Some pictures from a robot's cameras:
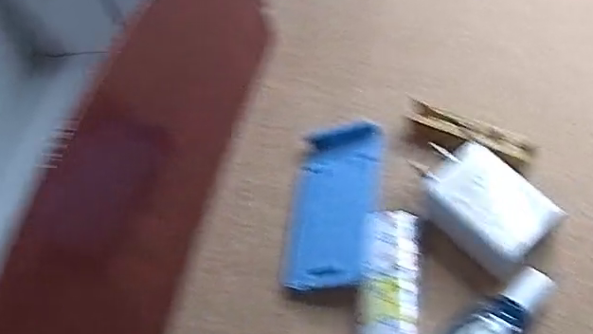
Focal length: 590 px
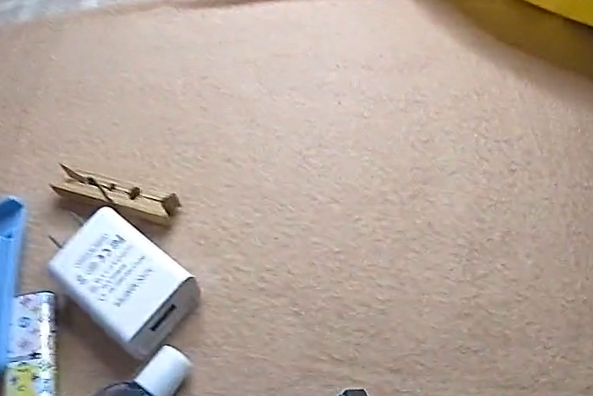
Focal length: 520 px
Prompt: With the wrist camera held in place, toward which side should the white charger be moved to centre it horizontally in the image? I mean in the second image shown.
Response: right

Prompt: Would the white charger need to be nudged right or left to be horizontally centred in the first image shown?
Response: left

